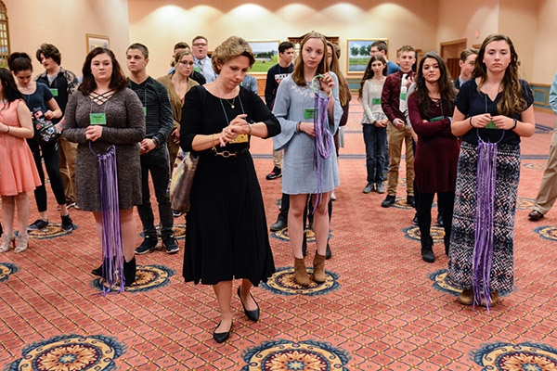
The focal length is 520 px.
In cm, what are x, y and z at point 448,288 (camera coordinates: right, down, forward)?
(119, 72, 365)

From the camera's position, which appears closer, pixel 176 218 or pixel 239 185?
pixel 239 185

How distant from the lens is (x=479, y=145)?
10.4 feet

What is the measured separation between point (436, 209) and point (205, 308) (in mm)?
3314

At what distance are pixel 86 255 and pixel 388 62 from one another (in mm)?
5080

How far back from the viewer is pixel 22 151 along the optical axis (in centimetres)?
448

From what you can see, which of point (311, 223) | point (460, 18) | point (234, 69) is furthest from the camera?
point (460, 18)

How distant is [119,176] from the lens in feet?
11.7

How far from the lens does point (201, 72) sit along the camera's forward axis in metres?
6.51

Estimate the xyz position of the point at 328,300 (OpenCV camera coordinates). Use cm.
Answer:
(33, 77, 347)

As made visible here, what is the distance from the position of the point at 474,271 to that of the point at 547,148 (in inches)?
291

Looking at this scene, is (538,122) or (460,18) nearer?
(538,122)

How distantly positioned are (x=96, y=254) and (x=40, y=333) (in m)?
1.41

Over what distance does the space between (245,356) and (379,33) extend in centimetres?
2206

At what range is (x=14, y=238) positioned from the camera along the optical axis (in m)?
4.63

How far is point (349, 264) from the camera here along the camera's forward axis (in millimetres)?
4141

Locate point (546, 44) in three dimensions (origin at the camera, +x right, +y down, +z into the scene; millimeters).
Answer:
(7846, -4120, 15297)

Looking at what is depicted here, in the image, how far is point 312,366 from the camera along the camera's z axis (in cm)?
266

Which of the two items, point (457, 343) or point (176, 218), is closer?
point (457, 343)

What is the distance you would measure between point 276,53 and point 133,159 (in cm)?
2041

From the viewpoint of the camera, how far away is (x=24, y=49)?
978 cm

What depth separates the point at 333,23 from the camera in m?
22.9

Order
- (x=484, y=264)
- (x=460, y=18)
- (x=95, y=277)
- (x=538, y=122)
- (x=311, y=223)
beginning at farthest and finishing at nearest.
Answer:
(x=460, y=18)
(x=538, y=122)
(x=311, y=223)
(x=95, y=277)
(x=484, y=264)
